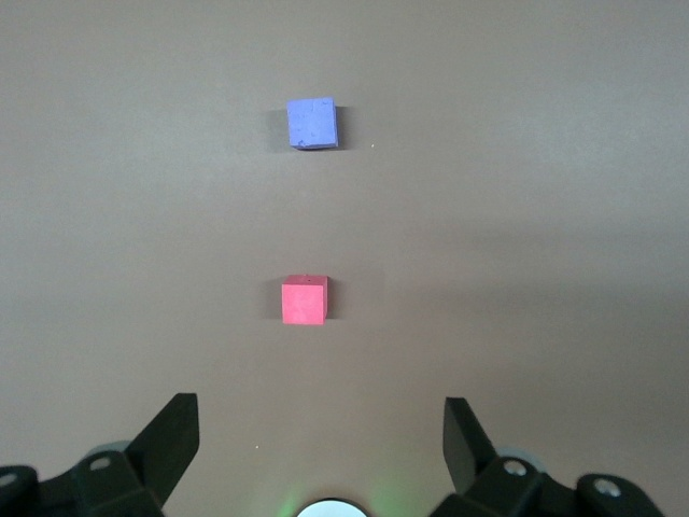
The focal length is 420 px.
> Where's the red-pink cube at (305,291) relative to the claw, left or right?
left
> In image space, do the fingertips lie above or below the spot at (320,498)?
above
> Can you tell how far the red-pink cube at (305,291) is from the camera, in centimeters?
59.3
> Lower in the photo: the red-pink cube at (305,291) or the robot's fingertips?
the robot's fingertips
